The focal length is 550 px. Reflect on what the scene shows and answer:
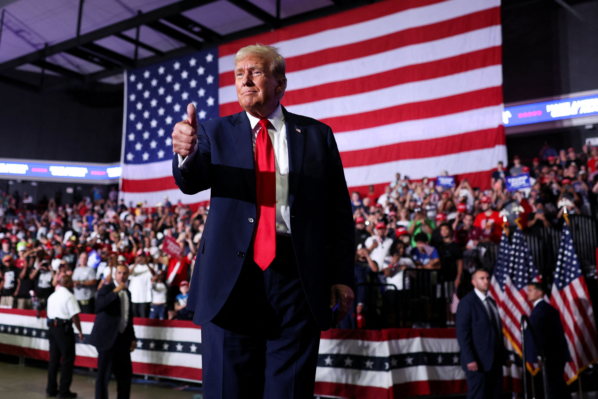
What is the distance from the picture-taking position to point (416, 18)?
13773 mm

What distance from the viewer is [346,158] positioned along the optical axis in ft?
47.4

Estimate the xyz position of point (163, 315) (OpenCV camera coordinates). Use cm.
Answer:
(-248, 211, 995)

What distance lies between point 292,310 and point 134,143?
1845 centimetres

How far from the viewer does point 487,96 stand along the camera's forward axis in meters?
12.6

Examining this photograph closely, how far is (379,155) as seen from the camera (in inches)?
548

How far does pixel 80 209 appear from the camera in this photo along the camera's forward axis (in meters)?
19.9

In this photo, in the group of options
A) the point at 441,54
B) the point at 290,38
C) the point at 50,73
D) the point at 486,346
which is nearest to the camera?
the point at 486,346

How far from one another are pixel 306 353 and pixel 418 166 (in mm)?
11789

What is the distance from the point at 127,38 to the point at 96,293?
42.5 ft

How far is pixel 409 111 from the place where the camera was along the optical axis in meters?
13.7

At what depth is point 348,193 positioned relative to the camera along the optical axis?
7.18 ft

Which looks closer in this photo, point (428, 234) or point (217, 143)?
point (217, 143)

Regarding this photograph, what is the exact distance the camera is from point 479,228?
357 inches

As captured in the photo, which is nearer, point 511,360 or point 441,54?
point 511,360

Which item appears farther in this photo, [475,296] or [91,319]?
[91,319]

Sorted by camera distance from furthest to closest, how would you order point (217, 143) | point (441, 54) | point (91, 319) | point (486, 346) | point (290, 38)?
point (290, 38), point (441, 54), point (91, 319), point (486, 346), point (217, 143)

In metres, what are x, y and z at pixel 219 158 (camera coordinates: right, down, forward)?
(-0.29, -0.15, 2.01)

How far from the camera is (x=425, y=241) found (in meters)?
8.55

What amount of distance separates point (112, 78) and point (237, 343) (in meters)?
26.8

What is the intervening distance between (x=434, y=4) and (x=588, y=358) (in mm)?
9433

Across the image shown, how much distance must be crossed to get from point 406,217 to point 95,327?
5580mm

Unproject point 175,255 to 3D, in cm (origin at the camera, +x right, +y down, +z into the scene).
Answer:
(-228, 104, 1007)
